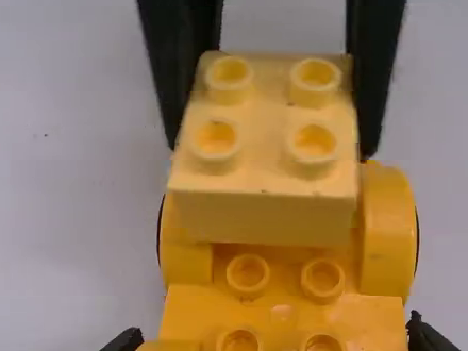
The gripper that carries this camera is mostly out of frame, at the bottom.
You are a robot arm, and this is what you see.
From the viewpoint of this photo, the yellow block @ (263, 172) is 74 mm away.
